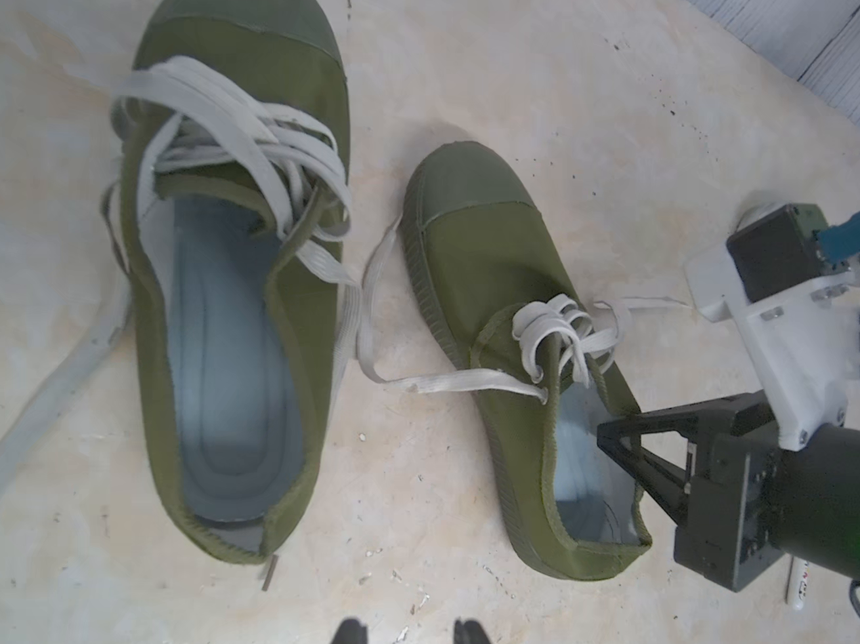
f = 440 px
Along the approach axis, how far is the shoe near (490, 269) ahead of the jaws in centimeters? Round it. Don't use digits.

Nineteen centimetres

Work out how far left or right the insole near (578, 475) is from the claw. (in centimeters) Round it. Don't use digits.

Eleven centimetres right

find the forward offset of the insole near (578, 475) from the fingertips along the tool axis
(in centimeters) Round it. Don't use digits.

Fifteen centimetres

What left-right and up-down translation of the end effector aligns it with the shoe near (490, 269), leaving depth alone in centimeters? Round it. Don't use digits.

Five centimetres right and three centimetres up

